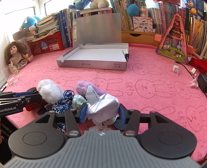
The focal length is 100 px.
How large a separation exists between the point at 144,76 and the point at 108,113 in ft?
0.736

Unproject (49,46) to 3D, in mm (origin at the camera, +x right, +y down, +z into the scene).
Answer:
(-411, -277, 632)

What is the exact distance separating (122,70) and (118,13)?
14.74 inches

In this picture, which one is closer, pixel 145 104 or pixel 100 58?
pixel 145 104

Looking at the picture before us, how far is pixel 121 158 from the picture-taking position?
0.117 feet

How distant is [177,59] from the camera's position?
364mm

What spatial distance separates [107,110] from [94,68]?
10.06 inches

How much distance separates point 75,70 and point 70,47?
35.8 cm

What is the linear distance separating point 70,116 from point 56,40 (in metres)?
0.676

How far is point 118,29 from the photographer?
0.486 metres

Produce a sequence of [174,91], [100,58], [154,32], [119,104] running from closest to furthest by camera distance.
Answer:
[119,104]
[174,91]
[100,58]
[154,32]

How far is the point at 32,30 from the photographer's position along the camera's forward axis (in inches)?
20.73

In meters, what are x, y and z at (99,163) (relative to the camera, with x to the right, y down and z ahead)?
(-0.001, 0.038, 0.033)

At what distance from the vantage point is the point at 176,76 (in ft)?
0.904

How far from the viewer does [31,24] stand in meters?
0.498

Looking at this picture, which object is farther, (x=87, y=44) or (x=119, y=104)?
(x=87, y=44)

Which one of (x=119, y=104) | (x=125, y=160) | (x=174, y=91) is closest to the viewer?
(x=125, y=160)

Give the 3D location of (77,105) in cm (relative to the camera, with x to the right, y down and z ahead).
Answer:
(-4.4, 4.1, 16.6)

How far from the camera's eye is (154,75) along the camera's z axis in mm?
292

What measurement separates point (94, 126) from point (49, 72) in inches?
12.50

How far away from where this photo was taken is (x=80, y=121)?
0.090m

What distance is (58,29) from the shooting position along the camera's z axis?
54.1 cm
